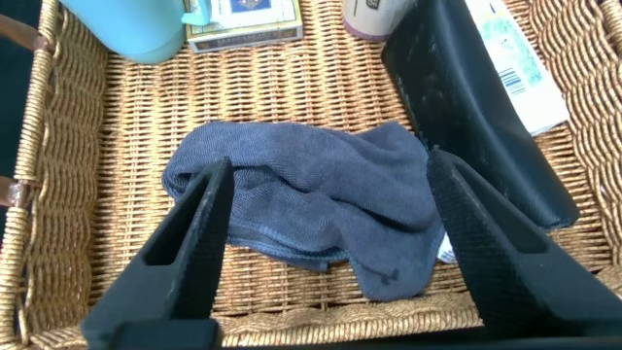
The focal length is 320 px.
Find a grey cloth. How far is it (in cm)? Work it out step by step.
Location: (311, 198)
Edges: (283, 259), (334, 130)
Size in pixels = √((334 − 283)² + (259 − 130)²) = 139 px
Physical size ≈ 10.2 cm
Depth = focal length × physical size / size in pixels = 320 × 10.2 / 139 = 23.5 cm
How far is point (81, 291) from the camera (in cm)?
21.6
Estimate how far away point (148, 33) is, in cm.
24.0
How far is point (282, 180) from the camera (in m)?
0.227
